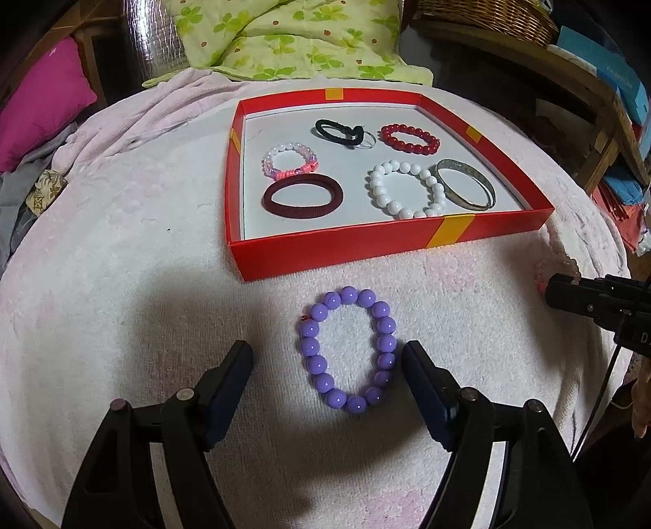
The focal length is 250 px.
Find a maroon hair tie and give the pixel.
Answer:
(303, 196)

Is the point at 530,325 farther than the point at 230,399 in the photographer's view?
Yes

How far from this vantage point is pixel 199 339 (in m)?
0.12

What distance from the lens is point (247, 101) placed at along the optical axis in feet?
0.81

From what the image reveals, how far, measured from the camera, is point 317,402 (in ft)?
0.34

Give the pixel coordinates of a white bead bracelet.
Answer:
(405, 189)

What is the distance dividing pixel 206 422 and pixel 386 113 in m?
0.36

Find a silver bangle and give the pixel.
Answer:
(466,184)

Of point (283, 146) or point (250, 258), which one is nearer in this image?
point (250, 258)

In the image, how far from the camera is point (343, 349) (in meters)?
0.12

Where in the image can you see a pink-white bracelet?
[289, 163]

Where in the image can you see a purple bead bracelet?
(348, 349)

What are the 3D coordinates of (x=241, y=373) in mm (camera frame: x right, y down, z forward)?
(-36, 41, 98)

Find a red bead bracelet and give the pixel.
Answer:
[410, 138]

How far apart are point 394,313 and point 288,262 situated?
0.06 metres

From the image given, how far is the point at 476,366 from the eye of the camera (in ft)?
0.37

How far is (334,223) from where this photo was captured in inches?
6.13

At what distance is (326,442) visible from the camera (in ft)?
0.31

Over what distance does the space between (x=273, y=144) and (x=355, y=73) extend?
468 millimetres

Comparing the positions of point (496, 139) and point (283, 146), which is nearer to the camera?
point (283, 146)

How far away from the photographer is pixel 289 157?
7.88 inches

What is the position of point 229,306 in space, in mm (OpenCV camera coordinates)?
(-53, 15, 131)

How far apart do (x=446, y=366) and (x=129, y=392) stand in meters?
0.18
